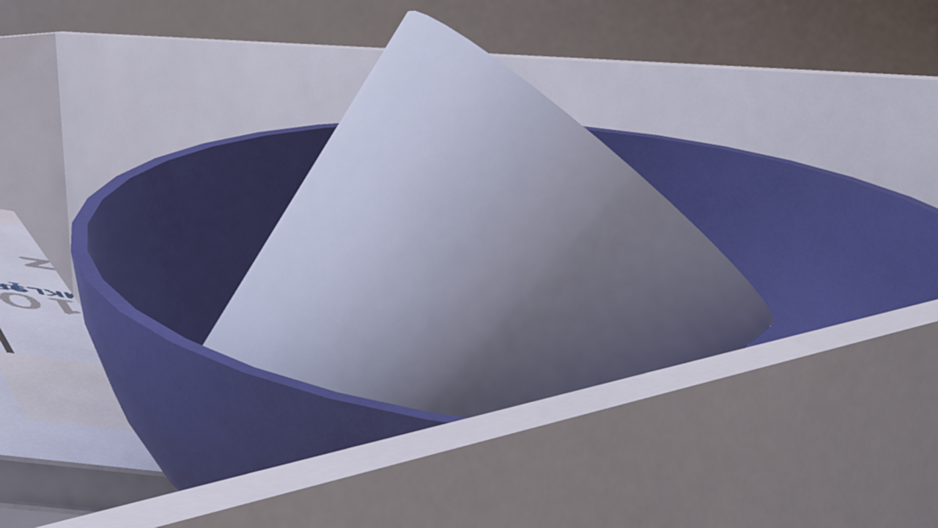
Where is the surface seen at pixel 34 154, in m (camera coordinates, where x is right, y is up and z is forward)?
(-0.172, 0.043, 0.827)

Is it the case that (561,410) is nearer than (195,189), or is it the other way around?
(561,410)

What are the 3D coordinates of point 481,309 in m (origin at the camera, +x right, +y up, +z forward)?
(0.002, -0.008, 0.348)

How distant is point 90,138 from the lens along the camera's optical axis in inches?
32.22

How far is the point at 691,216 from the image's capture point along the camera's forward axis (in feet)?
1.604

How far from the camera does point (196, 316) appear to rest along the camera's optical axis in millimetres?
444

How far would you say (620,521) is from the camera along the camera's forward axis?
205 millimetres

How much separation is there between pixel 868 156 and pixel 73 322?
204mm

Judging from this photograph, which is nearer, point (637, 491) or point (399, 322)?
point (637, 491)

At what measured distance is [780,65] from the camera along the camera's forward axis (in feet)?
13.594

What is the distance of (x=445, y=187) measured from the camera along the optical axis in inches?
13.78

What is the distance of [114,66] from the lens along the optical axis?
797 mm

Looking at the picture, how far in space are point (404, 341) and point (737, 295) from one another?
58mm

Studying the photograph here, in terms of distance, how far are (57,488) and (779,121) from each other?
23.4cm

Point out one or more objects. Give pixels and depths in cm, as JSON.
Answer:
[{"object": "cup", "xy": [477, 250], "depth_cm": 34.7}]

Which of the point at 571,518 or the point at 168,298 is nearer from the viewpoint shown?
the point at 571,518

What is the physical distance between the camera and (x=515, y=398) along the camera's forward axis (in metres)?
0.352
